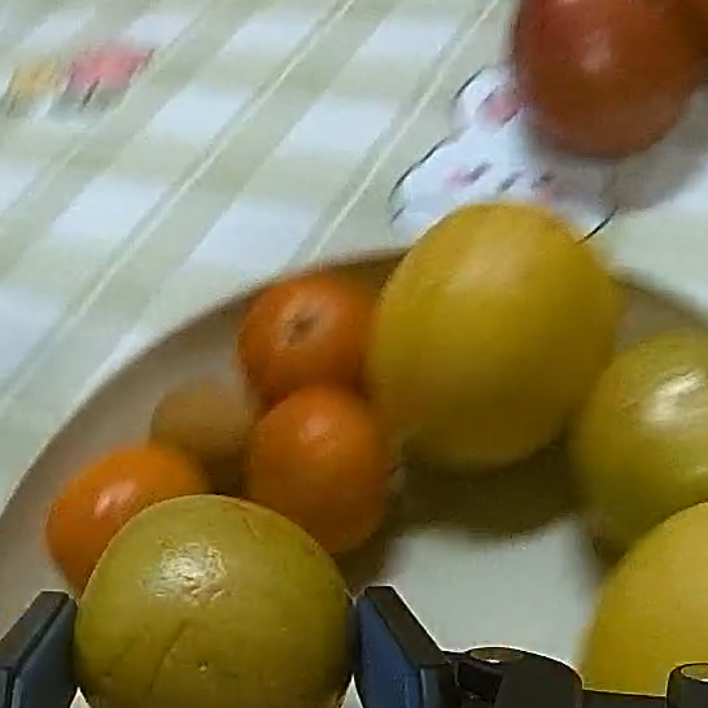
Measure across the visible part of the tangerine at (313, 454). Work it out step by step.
Actual size: about 3.3 cm
Endpoints: (260, 419), (385, 502)
Size in the image = sqrt((385 - 260)^2 + (502 - 419)^2) = 150 px
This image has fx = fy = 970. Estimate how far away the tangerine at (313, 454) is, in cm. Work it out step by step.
Distance from the camera = focal length * actual size / size in the image = 970 * 3.3 / 150 = 21.3 cm
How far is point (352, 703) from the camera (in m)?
0.194
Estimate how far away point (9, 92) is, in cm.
44.2
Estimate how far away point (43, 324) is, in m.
0.318
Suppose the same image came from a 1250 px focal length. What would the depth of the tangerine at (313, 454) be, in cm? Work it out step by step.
Distance from the camera = focal length * actual size / size in the image = 1250 * 3.3 / 150 = 27.5 cm
